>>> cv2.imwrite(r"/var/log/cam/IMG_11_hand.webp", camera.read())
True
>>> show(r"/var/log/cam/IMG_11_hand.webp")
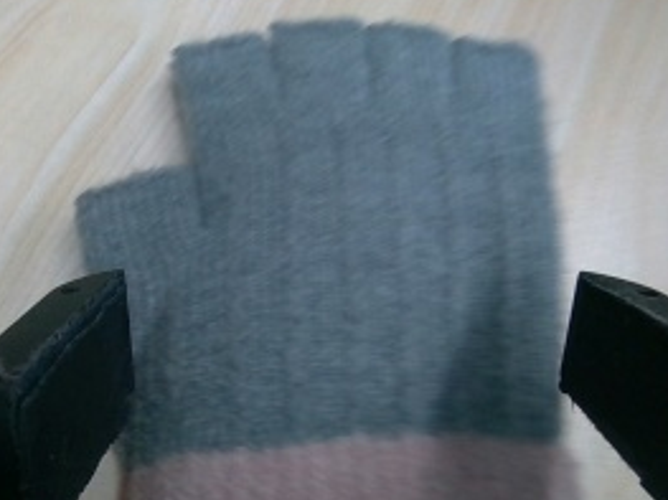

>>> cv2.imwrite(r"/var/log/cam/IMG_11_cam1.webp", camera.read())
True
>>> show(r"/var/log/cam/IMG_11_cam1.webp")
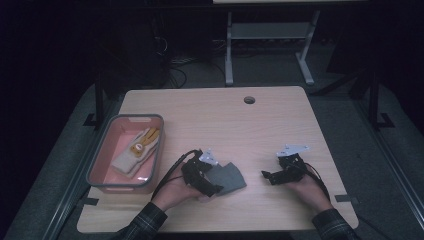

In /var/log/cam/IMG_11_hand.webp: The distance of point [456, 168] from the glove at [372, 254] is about 34 mm.
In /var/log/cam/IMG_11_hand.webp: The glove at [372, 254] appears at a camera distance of 136 mm.
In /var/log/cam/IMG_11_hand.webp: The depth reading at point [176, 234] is 134 mm.
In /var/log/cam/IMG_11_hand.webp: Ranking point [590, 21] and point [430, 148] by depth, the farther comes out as point [590, 21].
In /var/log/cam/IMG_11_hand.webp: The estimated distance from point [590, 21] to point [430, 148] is 77 mm.
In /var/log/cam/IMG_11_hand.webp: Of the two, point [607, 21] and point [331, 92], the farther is point [607, 21].
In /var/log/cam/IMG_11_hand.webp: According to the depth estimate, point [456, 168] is 148 mm from the camera.
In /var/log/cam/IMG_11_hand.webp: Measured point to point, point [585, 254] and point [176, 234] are 107 mm apart.
